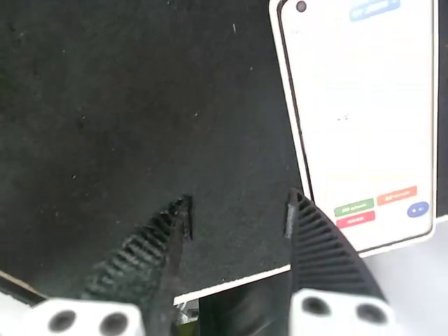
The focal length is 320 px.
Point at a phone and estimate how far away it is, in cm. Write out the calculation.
Position in the image: (357, 104)
Opposite edges: (292, 128), (436, 128)
Size in the image = 436 - 292 = 144 px
Actual size: about 7.9 cm
Depth = focal length * actual size / size in the image = 320 * 7.9 / 144 = 17.6 cm
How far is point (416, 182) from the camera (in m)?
0.189
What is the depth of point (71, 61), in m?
0.152
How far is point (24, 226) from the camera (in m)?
0.187
